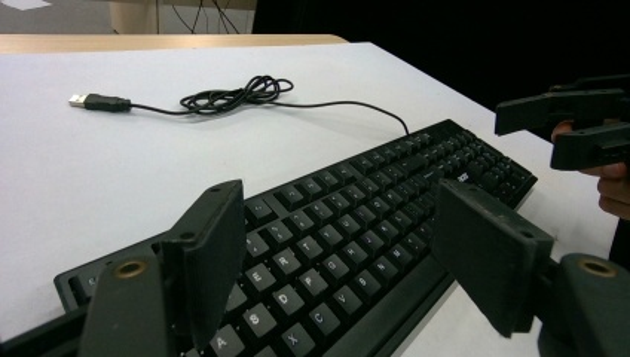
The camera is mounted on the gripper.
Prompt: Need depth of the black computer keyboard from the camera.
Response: 0.196 m

